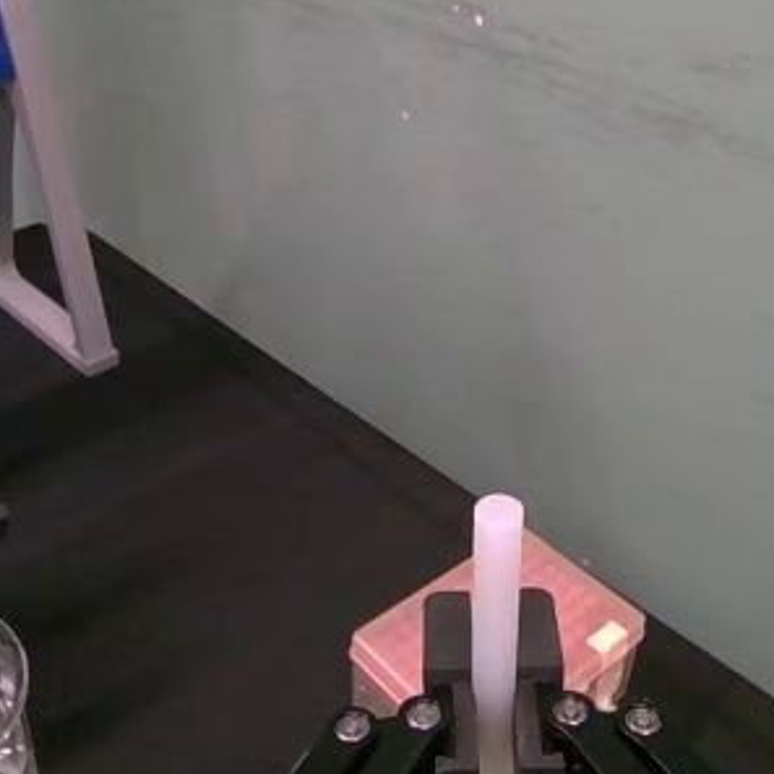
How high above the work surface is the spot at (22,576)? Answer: 0.0cm
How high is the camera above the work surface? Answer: 43.1cm
